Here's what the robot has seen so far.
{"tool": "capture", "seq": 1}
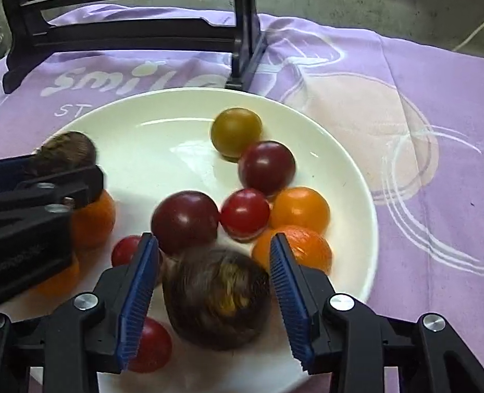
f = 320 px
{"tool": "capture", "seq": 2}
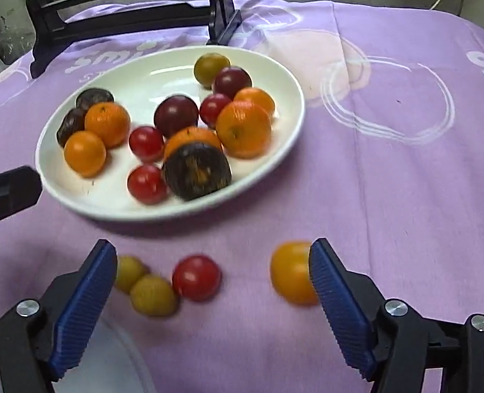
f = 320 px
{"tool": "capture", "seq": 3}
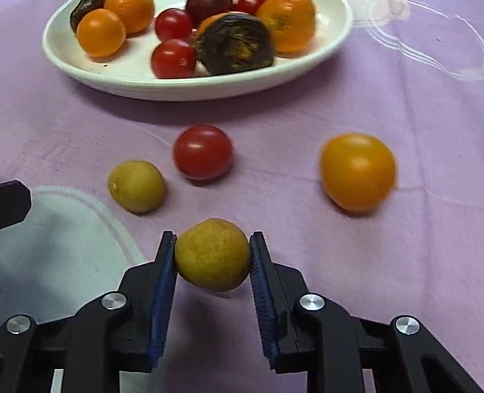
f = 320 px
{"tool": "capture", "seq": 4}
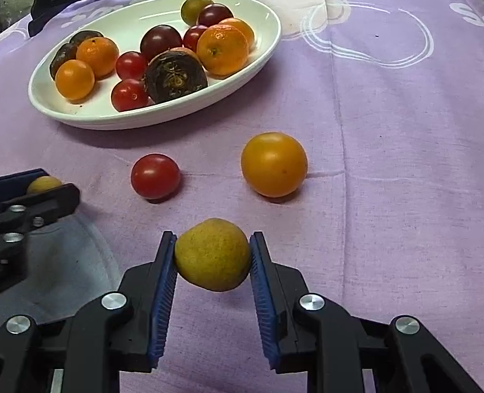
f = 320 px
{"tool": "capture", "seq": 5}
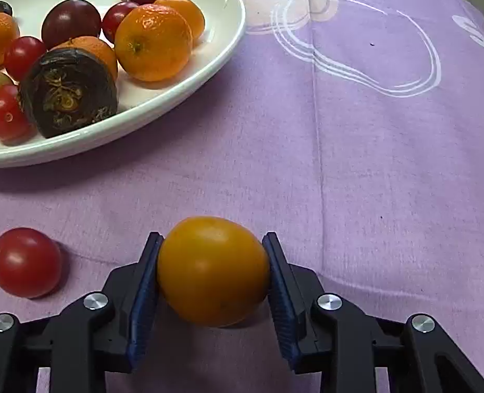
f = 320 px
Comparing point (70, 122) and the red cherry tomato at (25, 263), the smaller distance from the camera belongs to the red cherry tomato at (25, 263).
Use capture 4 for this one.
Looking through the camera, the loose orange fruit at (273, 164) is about 175 mm away.
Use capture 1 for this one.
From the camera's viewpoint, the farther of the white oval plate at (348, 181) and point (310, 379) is the white oval plate at (348, 181).
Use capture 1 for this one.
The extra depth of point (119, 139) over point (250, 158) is 50 mm.
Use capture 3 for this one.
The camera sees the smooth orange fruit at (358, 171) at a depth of 139 mm.
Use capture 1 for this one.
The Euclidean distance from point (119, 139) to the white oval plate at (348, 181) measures 189 mm.
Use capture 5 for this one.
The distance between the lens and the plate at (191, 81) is 132 mm.
